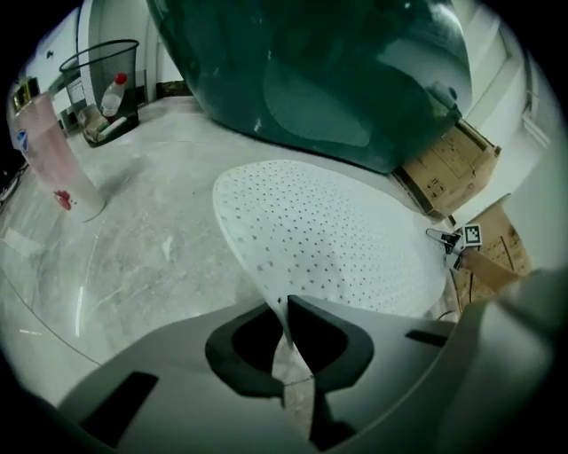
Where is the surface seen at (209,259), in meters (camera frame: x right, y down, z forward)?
(-0.084, 0.036, 0.139)

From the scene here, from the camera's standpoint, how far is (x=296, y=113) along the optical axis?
0.244m

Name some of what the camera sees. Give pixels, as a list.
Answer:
- mat (337, 231)
- wire wastebasket (107, 75)

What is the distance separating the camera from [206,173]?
0.687 ft

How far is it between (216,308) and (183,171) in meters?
0.229

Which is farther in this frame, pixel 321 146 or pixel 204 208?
pixel 321 146

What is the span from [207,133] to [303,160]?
0.869 feet

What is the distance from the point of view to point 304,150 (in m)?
0.363

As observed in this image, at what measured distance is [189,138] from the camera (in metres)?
0.248

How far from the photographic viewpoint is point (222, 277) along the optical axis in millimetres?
133

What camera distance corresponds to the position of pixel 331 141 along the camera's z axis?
0.327 metres

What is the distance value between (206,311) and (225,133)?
39.0 centimetres

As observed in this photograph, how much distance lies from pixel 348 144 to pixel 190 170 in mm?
414

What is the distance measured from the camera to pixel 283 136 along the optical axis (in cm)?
29.8

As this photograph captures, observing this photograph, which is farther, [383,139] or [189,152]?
[383,139]

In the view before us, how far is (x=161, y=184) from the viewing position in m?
0.170

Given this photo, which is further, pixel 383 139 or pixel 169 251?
pixel 383 139

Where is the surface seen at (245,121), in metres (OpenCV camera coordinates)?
(-0.091, -0.252, 0.264)
